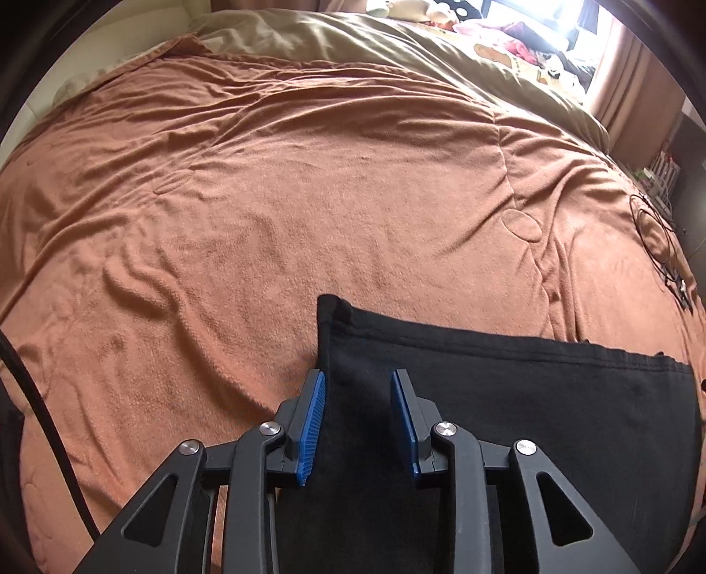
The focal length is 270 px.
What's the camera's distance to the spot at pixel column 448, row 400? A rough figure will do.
5 inches.
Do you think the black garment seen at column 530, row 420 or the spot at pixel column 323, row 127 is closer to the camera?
The black garment seen at column 530, row 420.
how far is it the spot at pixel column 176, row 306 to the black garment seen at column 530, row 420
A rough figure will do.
9 inches.
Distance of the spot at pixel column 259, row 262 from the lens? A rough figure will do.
7 inches.
